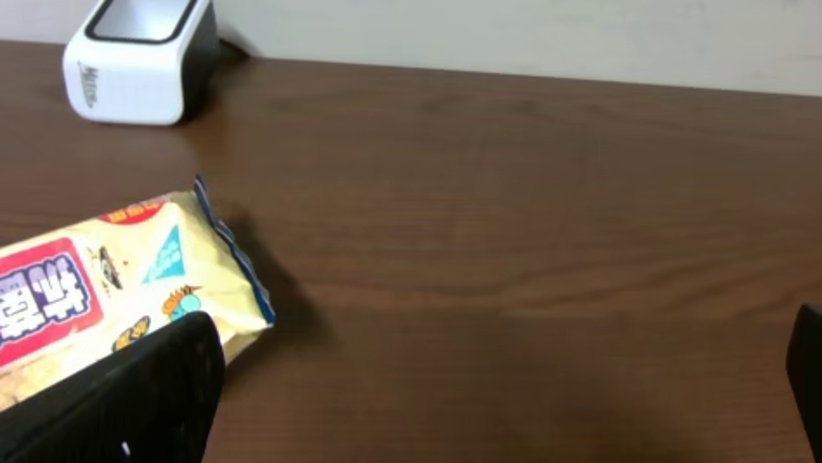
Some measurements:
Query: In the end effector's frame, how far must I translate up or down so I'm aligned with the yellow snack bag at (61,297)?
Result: 7.7 centimeters down
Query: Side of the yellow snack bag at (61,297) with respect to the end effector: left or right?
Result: left
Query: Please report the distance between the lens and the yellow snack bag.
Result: 23.0 centimeters
